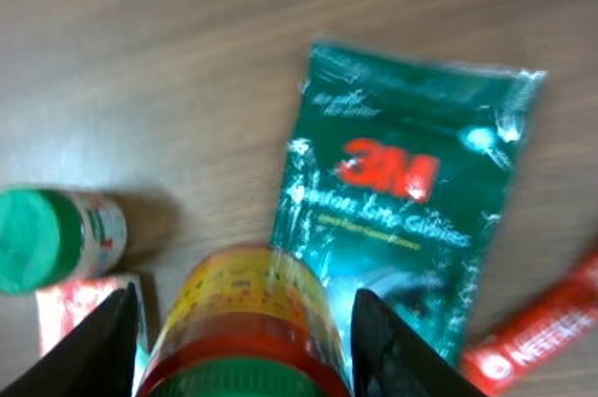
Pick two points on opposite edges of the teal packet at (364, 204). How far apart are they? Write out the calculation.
Actual span ≈ 13.3 cm
Opposite edges: (282, 184), (492, 235)
Span in pixels = √((492 − 282)² + (235 − 184)²) = 216 px
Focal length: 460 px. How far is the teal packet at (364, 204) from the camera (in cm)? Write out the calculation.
Depth = focal length × actual span / span in pixels = 460 × 13.3 / 216 = 28.3 cm
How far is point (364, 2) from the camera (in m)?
0.334
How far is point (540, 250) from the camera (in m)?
0.284
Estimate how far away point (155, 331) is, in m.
0.337
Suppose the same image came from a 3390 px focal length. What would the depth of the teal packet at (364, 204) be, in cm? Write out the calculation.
Depth = focal length × actual span / span in pixels = 3390 × 13.3 / 216 = 208.7 cm
